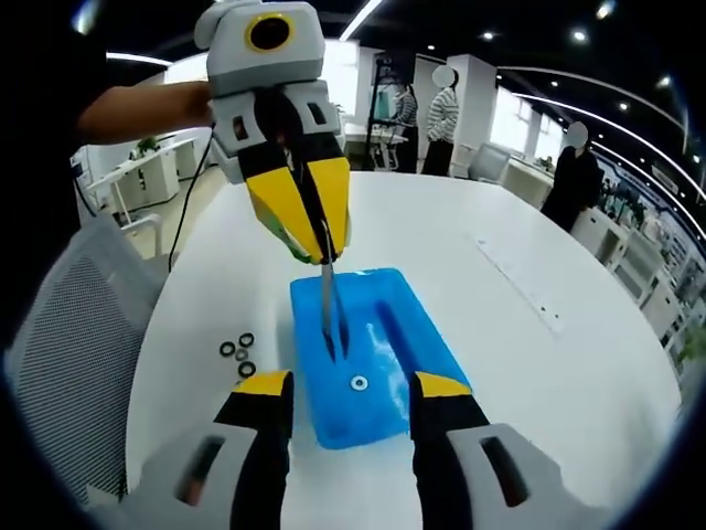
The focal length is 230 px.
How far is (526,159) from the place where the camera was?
3782 mm

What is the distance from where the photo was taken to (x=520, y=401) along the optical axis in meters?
0.181

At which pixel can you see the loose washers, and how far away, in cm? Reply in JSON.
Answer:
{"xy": [239, 352], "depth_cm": 21.7}

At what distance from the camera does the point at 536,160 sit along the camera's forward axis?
367.2 cm

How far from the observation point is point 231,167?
98 millimetres

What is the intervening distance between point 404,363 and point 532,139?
6.277m

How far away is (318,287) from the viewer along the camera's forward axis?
0.806ft

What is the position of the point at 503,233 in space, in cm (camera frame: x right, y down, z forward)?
(37.6, -9.3, 49.9)

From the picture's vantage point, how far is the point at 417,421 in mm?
74

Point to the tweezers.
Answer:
(327, 298)

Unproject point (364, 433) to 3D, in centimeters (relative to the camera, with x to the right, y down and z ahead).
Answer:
(0.9, 13.9, 16.5)

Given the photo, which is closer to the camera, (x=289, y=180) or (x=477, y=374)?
(x=289, y=180)

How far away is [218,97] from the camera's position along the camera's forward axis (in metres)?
0.101

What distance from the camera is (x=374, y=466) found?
14.2 centimetres

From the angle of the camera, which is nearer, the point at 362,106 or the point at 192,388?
the point at 192,388

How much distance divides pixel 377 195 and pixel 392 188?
99 millimetres

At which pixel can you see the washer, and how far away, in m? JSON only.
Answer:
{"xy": [359, 384], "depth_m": 0.202}

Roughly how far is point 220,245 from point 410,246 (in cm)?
34.2

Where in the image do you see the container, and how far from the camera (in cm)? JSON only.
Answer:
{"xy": [386, 331], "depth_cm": 25.5}

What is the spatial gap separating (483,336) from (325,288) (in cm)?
24.4

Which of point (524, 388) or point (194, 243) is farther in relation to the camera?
point (194, 243)
